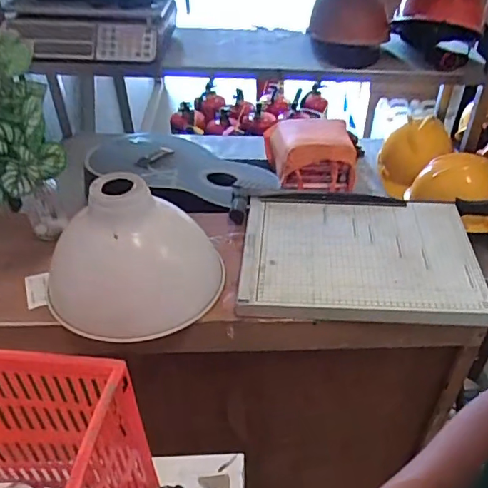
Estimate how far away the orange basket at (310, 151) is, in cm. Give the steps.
Endpoints: (265, 154), (357, 154)
Actual size ≈ 25.2 cm
Size in the image = 357 − 265 = 92 px
Focal length ≈ 500 px
Distance from the camera = focal length × actual size ÷ size in the image = 500 × 25.2 ÷ 92 = 137.0 cm
